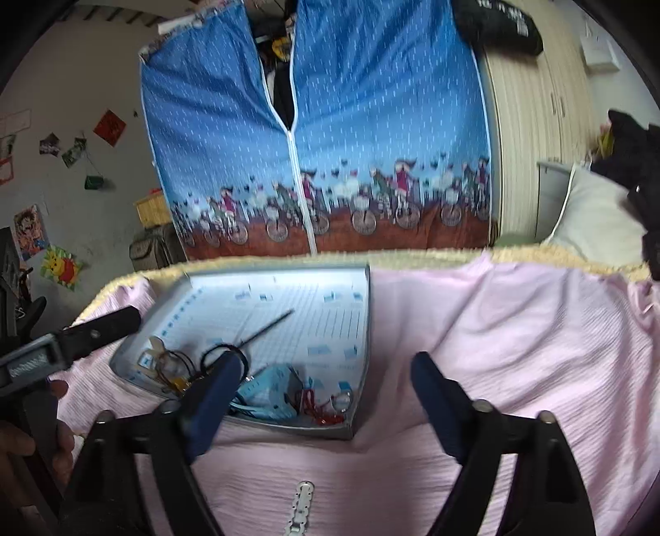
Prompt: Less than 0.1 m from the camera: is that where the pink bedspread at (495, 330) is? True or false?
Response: False.

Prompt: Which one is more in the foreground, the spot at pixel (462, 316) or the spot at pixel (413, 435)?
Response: spot at pixel (413, 435)

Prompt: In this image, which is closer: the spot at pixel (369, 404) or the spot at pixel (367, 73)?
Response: spot at pixel (369, 404)

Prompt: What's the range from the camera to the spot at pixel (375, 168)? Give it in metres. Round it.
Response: 0.83

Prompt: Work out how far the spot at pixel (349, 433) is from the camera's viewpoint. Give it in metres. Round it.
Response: 0.18

